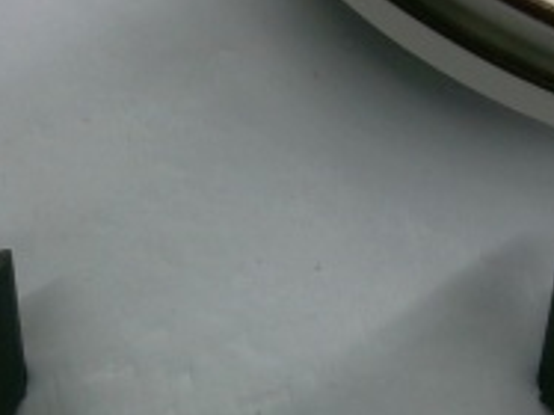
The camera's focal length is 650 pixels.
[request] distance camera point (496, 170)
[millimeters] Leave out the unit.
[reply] 115
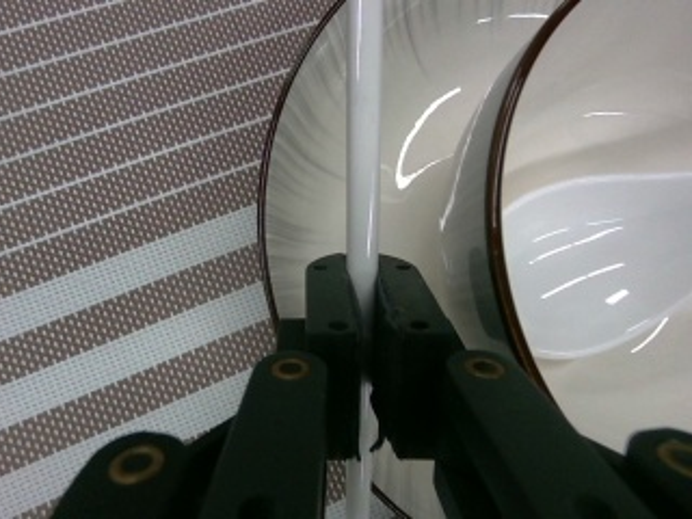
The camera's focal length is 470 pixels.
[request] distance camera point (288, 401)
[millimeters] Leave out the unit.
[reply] 64
